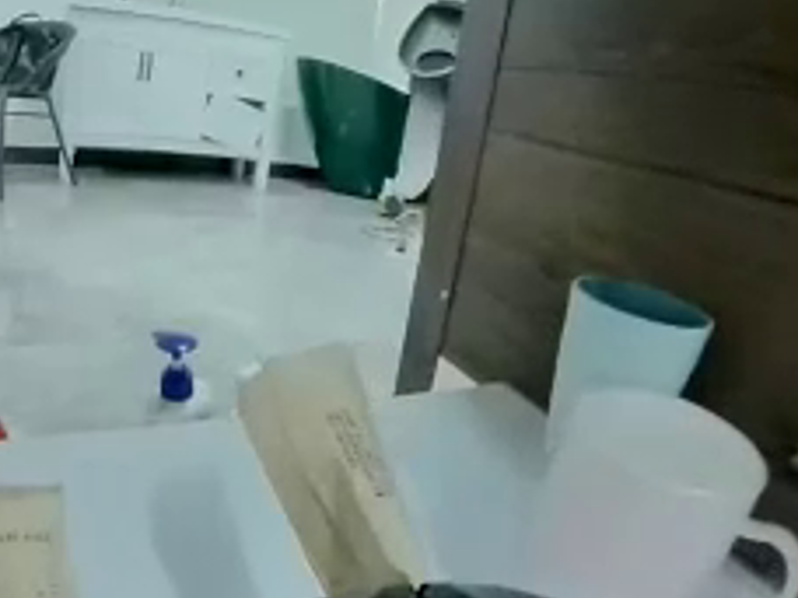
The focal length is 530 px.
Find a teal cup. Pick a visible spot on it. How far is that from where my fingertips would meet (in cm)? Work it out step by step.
Where the fingertips would meet: pixel (442, 571), depth: about 11.0 cm
Teal cup: pixel (628, 347), depth: about 25.9 cm
Forward = object depth - fingertip depth = 25.9 - 11.0 = 14.9 cm
Right of the fingertips: about 10.6 cm
Down from the fingertips: about -4.4 cm
Straight-line distance = sqrt(forward^2 + right^2 + down^2) = sqrt(14.9^2 + 10.6^2 + (-4.4)^2) = 18.8 cm
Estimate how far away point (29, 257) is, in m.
1.16
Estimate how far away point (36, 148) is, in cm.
232.2
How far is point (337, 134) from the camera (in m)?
2.63
